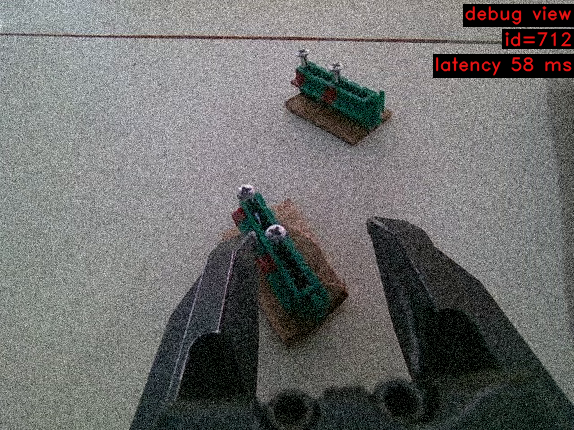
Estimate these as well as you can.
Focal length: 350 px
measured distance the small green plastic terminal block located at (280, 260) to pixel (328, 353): 34 mm
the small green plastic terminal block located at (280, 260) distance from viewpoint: 108 mm
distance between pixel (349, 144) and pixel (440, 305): 114 mm
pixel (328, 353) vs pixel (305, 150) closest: pixel (328, 353)
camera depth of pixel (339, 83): 153 mm
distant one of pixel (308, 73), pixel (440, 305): pixel (308, 73)
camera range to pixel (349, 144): 165 mm
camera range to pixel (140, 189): 163 mm
